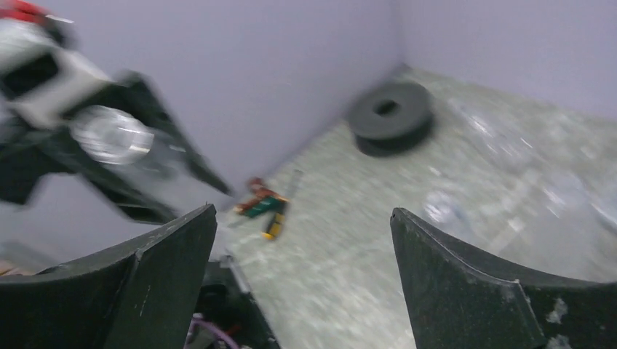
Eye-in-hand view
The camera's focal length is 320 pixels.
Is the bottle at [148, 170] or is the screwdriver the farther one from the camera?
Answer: screwdriver
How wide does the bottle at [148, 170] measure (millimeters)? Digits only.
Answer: 49
